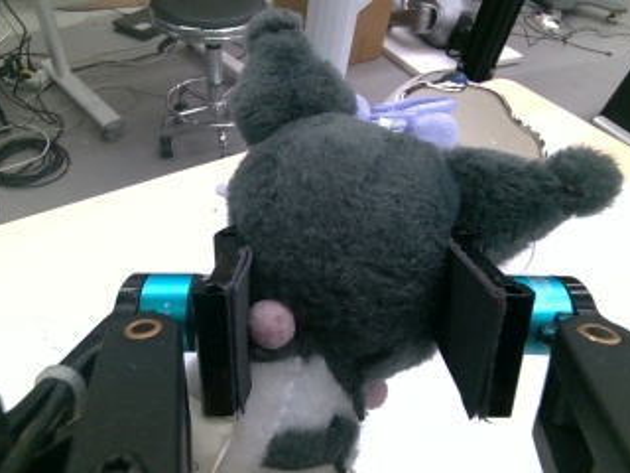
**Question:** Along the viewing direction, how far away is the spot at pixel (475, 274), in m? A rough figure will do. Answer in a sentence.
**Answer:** The distance from the camera to the spot at pixel (475, 274) is 0.08m.

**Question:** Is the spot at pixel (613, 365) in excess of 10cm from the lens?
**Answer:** nope

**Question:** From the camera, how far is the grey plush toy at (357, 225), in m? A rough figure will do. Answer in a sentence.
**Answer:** The grey plush toy at (357, 225) is at a depth of 0.08m.

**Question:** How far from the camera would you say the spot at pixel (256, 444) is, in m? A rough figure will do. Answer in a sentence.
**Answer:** The spot at pixel (256, 444) is at a depth of 0.07m.

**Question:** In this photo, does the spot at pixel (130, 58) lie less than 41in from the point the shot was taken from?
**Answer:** nope

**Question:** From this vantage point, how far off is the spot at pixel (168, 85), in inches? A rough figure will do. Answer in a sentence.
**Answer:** Along the camera's viewing axis, the spot at pixel (168, 85) is 66in out.

